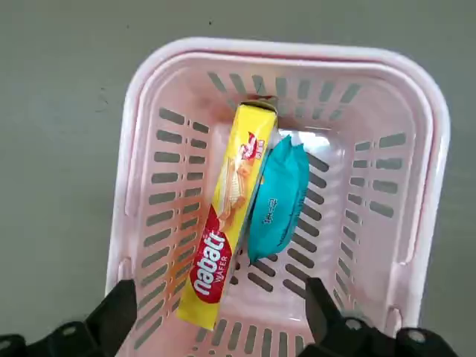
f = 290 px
L/R of the pink basket near <149, 171> w.r.t. gripper: Left
the small teal packet near <277, 197> distance (gripper tips): 14 cm
the pink basket near <149, 171> vertical offset from gripper line, gripper frame: Up by 5 cm
Cam view up-or-down from the gripper axis for the yellow packet near <225, 216>: Up
